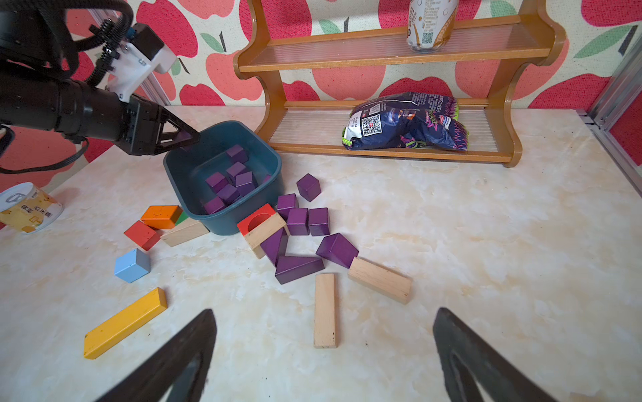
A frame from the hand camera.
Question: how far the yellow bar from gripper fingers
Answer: Roughly 13.5 inches.

